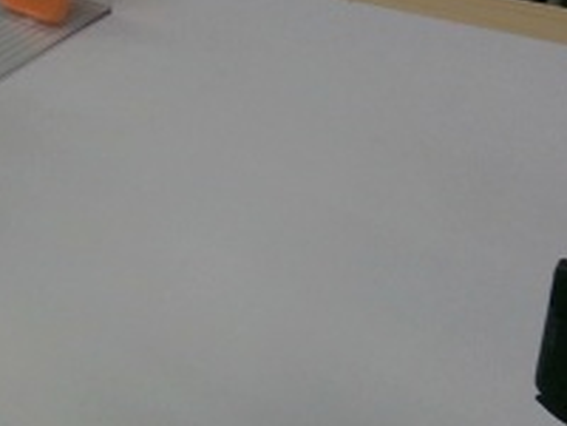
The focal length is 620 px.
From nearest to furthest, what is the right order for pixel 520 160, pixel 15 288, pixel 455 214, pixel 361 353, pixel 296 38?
pixel 361 353 → pixel 15 288 → pixel 455 214 → pixel 520 160 → pixel 296 38

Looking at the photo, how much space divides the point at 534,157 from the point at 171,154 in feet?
0.614

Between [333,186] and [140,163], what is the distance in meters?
0.104

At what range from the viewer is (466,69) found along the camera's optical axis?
1.281 feet

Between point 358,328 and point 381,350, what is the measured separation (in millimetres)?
13

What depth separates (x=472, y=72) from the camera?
389 mm

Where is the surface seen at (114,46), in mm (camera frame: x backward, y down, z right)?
(-422, -115, -117)

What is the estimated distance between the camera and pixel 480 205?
0.307 metres

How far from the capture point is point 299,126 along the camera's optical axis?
353 mm

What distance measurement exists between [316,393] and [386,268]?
2.78 inches

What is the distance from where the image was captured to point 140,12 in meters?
0.457

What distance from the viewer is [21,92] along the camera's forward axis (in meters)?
0.384

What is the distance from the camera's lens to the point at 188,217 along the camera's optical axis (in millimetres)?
301

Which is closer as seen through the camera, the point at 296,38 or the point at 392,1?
the point at 296,38

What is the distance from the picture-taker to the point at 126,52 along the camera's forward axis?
0.417 metres

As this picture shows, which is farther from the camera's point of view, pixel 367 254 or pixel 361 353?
pixel 367 254

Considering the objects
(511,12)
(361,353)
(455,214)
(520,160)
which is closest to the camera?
(361,353)

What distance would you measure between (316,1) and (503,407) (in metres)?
0.327

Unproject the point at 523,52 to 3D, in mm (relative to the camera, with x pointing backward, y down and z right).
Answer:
(-402, -97, 144)

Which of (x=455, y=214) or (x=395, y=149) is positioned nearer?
(x=455, y=214)

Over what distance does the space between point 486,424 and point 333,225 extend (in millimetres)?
111

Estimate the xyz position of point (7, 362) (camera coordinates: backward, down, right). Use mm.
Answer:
(-240, 62, -114)

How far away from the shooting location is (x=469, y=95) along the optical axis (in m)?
0.372
